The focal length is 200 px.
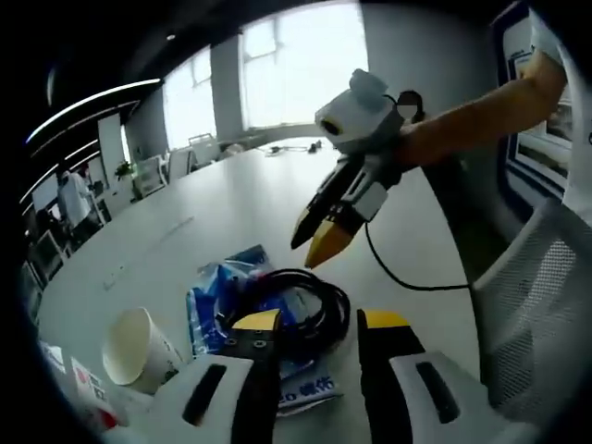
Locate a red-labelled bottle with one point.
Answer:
[88, 388]

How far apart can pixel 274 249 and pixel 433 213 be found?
1.080ft

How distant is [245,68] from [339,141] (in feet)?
9.659

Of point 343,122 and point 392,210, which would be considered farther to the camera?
point 392,210

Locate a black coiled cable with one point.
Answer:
(338,301)

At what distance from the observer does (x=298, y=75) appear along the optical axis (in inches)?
73.14

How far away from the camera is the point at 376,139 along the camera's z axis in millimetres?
162

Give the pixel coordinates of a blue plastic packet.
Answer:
[211, 298]

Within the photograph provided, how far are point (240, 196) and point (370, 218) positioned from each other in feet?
1.409

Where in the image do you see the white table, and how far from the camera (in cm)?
(231, 194), 53.4 cm

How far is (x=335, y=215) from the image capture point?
0.573 ft

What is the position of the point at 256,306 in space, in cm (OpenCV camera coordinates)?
(-5.9, 8.3, 18.6)

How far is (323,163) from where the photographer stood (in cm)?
75.1

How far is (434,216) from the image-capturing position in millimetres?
348

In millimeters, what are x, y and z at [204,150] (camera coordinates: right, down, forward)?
(-1257, -889, 1879)

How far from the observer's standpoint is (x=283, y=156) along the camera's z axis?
0.948 m

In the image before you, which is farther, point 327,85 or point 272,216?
point 327,85

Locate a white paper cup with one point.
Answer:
[139,347]

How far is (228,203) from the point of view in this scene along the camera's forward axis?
475 millimetres

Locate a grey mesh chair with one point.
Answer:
[536, 305]

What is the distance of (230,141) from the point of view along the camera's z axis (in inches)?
90.38

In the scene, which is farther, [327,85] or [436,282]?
[327,85]

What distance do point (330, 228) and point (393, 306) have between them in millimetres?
115
